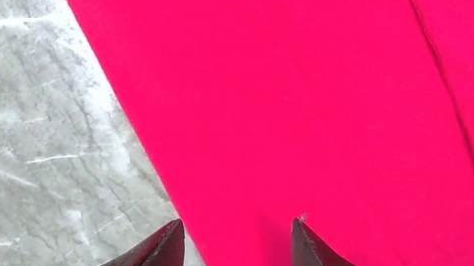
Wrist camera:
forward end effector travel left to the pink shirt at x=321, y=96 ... 3.5 in
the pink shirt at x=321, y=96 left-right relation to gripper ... Right
